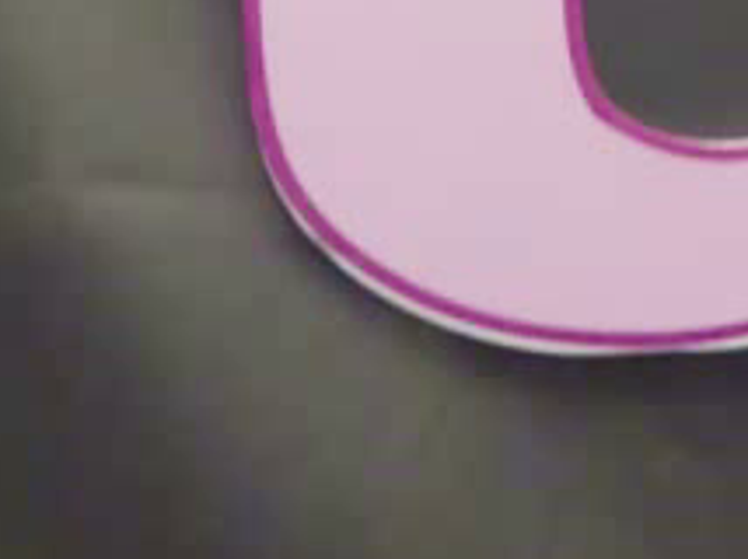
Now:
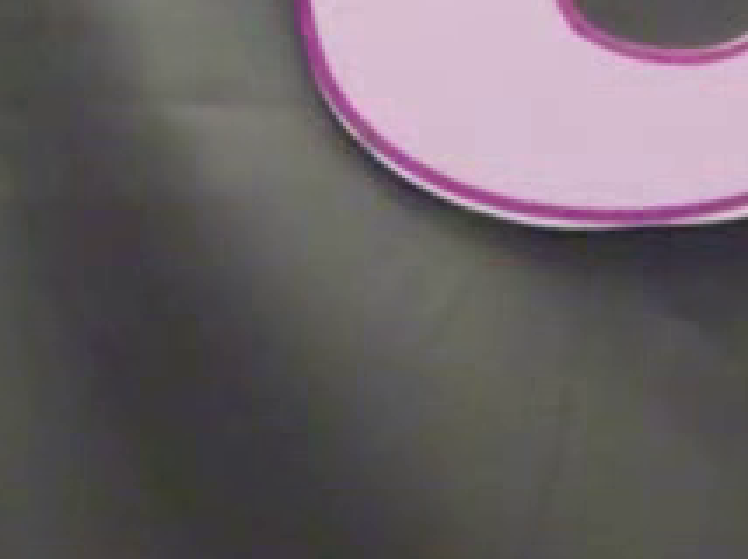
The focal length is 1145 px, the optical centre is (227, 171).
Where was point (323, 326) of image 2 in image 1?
[300, 390]
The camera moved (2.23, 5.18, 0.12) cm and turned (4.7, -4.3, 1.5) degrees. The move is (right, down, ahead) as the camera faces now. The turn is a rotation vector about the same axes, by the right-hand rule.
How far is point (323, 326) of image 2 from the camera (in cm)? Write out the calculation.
In image 1: (300, 390)
Lens distortion: too large to triangulate
Estimated depth ≈ 33.4 cm
